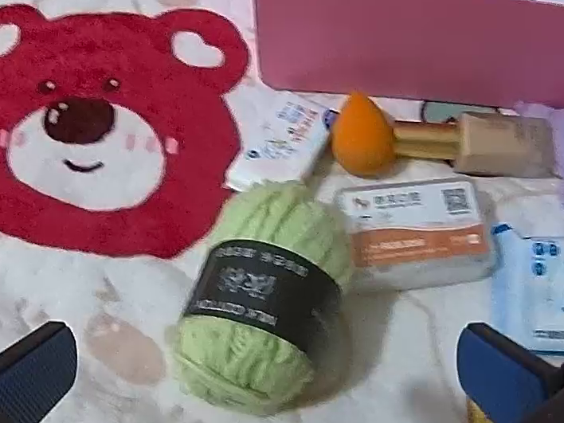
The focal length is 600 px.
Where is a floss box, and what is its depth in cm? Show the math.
Location: (415, 236)
Edge pixels: (408, 183), (421, 288)
Apparent size = √((421 − 408)² + (288 − 183)²) = 106 px
Physical size ≈ 6.1 cm
Depth = focal length × physical size ÷ apparent size = 600 × 6.1 ÷ 106 = 34.5 cm
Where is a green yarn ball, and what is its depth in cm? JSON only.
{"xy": [264, 292], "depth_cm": 27.3}
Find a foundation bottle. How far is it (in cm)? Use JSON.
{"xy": [487, 142], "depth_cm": 35.2}
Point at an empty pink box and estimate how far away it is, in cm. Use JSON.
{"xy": [463, 41], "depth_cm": 33.9}
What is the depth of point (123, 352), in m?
0.311
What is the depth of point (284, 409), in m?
0.299
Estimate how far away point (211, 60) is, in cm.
41.6
